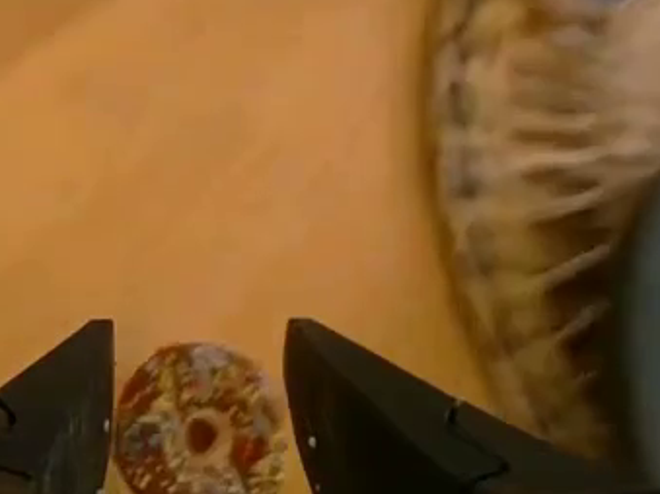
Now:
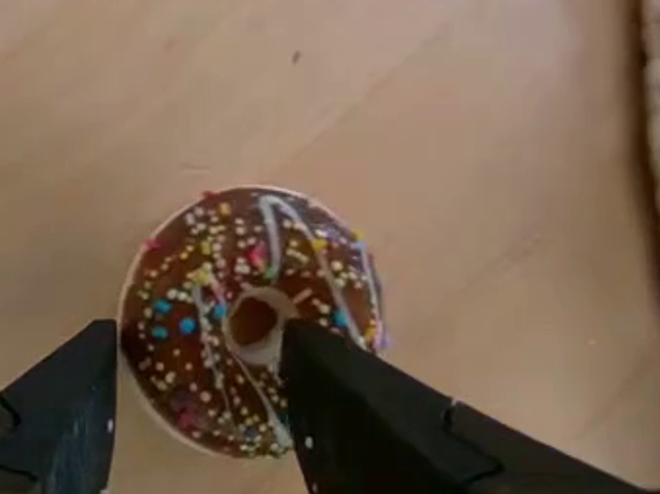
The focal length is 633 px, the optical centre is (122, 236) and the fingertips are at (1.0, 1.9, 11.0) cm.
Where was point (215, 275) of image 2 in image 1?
[169, 402]
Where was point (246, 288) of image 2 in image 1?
[192, 410]
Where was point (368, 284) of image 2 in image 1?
[271, 397]
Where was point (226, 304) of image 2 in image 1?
[179, 422]
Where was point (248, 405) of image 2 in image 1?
[204, 493]
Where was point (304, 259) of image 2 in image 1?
[227, 385]
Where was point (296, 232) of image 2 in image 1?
[220, 367]
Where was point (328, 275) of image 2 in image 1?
[245, 394]
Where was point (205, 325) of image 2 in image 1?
[166, 438]
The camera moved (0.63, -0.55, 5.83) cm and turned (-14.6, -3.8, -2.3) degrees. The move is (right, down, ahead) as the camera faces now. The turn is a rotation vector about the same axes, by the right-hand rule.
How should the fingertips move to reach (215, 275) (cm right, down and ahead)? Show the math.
Match in image 1: (169, 402)
Lens distortion: small
Without the rotation = (169, 402) rotated by (14.6, 3.8, 2.3) degrees = (206, 240)
Disparity in y = 240 - 275 = -35 px
Pixels from centre = 240 - 236 = 4 px
Depth = (focal length · move down - pixels from centre · move ahead) / disparity = (633 · (-0.55) - 4 · 5.83) / (-35) = (-348.15 - 23.32) / (-35) = -371.47 / (-35) = 10.6 cm
Right of the camera = (x - centre x) · depth / focal length = (215 - 122) · 10.6 / 633 = 1.6 cm
Down from the camera = (y - centre y) · depth / focal length = (275 - 236) · 10.6 / 633 = 0.7 cm
From the fingertips = (right, down, depth) - fingertips = (1.6, 0.7, 10.6) - (1.0, 1.9, 11.0) = (0.6, -1.2, -0.4) cm
Is that point where the fingertips would close? maybe
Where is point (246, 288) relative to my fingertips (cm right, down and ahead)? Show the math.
Match in image 1: (192, 410)
Lens distortion: small
Without the rotation = (192, 410) rotated by (14.6, 3.8, 2.3) degrees = (228, 249)
Disparity in y = 249 - 288 = -39 px
Pixels from centre = 249 - 236 = 13 px
Depth = (focal length · move down - pixels from centre · move ahead) / disparity = (633 · (-0.55) - 13 · 5.83) / (-39) = (-348.15 - 75.79) / (-39) = -423.94 / (-39) = 10.9 cm
Right of the camera = (x - centre x) · depth / focal length = (246 - 122) · 10.9 / 633 = 2.1 cm
Down from the camera = (y - centre y) · depth / focal length = (288 - 236) · 10.9 / 633 = 0.9 cm
From the fingertips = (right, down, depth) - fingertips = (2.1, 0.9, 10.9) - (1.0, 1.9, 11.0) = (1.1, -1.0, -0.1) cm
Is that point where the fingertips would close? yes
